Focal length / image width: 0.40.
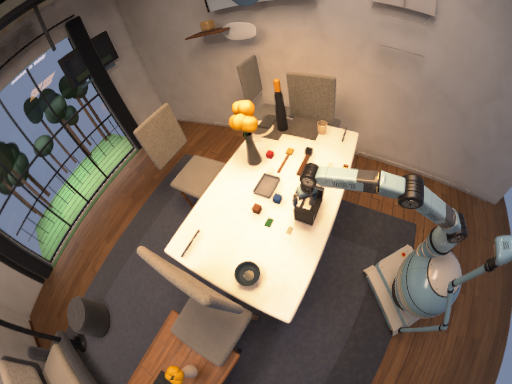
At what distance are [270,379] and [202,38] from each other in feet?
12.185

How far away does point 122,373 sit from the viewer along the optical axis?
124.2 cm

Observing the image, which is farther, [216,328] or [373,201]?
[373,201]

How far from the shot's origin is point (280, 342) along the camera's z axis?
4.532ft

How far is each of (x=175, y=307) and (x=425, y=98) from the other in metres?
3.222

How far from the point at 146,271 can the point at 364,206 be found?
2.503 metres

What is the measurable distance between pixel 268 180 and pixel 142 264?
69.38 inches

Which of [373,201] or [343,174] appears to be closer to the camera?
[343,174]

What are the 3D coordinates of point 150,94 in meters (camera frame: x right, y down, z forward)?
(-2.055, -1.899, 3.341)

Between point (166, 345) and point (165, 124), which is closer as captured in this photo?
point (166, 345)

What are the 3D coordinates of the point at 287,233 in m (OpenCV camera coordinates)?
(0.189, 0.249, 1.211)

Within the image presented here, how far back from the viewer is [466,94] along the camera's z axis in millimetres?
1054

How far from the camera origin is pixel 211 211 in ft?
4.633

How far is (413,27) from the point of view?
3.181 feet

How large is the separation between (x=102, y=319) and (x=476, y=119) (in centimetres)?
452.2

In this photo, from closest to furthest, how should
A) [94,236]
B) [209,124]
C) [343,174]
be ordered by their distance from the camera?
[343,174], [94,236], [209,124]

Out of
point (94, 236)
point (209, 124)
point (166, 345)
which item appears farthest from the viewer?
point (209, 124)

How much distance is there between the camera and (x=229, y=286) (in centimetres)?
108.0

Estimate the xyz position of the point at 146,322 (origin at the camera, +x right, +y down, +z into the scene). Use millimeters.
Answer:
(-1126, 1342, 1613)

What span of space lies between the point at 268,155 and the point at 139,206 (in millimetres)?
2086

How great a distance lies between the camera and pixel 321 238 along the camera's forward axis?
1.151 meters

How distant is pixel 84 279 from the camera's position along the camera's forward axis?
2.015m

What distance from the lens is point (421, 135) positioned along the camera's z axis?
1718 millimetres
